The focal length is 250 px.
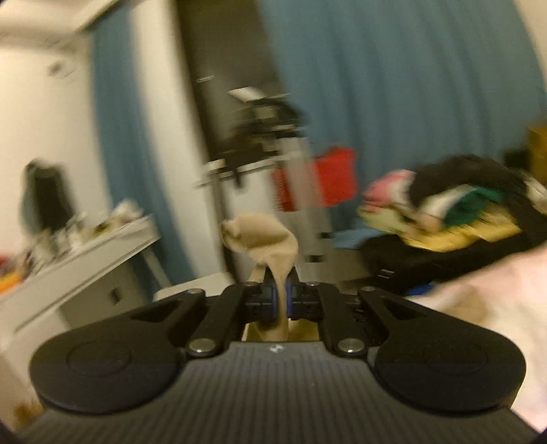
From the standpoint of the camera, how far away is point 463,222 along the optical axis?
738 mm

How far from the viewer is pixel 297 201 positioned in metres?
0.80

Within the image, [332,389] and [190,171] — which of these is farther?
[190,171]

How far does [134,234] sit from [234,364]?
1.46 m

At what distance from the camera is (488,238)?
25.85 inches

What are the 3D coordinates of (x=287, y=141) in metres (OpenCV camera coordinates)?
(0.027, -0.220, 0.761)

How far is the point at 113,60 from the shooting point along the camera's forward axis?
125.1 cm

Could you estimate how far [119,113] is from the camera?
4.434ft

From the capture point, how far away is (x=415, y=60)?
3.208ft

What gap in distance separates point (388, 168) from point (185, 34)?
1.60m

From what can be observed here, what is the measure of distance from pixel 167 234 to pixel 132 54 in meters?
1.25

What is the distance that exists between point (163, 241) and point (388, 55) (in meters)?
1.69

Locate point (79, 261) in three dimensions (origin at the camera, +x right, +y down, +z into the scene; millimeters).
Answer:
(-912, 221, 892)

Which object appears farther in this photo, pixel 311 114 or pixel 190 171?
pixel 190 171

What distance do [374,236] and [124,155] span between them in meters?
1.54

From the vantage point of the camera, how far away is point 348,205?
1.21 metres

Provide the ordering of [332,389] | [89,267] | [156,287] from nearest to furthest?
[332,389] < [89,267] < [156,287]

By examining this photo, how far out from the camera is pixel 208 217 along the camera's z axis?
154.3 centimetres

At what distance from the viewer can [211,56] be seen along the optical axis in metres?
1.41

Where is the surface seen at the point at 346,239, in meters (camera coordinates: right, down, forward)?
(0.287, 0.112, 1.049)

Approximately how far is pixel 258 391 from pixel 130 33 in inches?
77.81

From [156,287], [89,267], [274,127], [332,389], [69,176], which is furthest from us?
[156,287]

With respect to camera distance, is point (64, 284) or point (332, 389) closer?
point (332, 389)
